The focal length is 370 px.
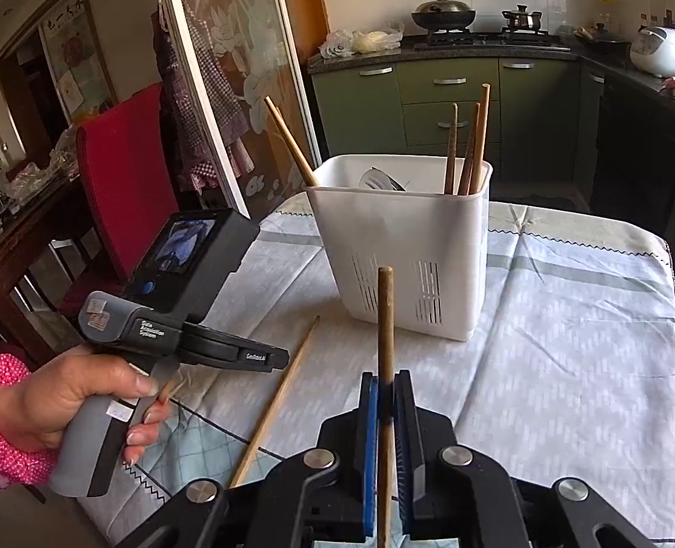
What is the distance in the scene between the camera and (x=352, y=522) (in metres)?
0.063

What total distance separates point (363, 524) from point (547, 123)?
1.893 metres

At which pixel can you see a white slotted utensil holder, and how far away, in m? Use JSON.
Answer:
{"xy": [405, 246], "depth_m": 0.283}

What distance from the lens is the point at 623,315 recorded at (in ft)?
0.979

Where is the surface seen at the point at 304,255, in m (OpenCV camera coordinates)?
(-0.044, -0.024, 0.498)

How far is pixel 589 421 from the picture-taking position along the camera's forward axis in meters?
0.234

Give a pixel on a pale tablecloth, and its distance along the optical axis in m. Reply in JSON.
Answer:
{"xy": [577, 357], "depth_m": 0.281}

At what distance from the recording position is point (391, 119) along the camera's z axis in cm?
168.1

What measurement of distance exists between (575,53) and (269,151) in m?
1.409

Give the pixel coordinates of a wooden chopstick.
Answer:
(384, 333)

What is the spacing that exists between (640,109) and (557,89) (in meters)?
0.621

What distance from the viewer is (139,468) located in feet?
0.971

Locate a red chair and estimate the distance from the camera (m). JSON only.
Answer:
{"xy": [125, 188], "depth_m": 1.000}

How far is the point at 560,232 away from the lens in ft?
1.372

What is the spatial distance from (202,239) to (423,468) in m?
0.203

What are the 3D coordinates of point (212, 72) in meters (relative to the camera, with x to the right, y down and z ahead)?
(-0.374, -0.581, 0.927)

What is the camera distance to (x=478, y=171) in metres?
0.217

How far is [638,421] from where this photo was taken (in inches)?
8.47

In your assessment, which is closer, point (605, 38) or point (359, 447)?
point (359, 447)

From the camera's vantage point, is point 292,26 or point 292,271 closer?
point 292,271

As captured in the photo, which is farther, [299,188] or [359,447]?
[299,188]
